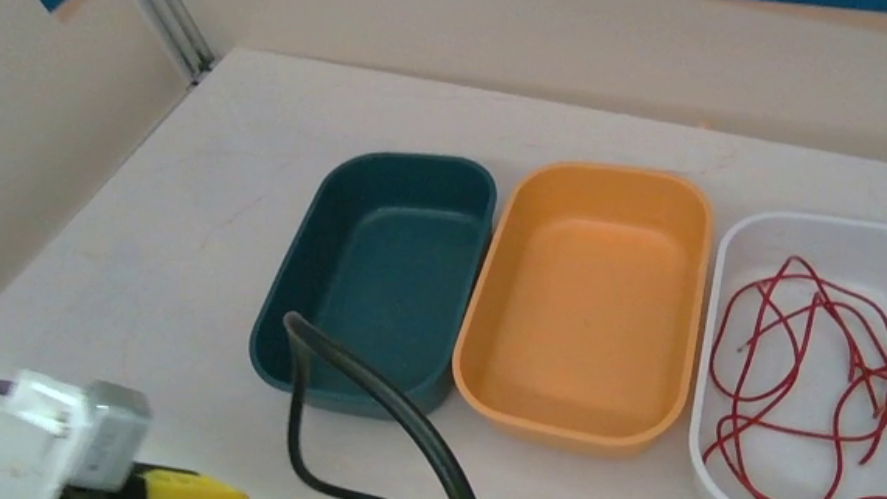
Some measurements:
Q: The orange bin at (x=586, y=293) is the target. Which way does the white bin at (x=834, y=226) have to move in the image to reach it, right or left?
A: left
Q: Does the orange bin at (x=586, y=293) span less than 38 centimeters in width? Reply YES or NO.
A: YES.
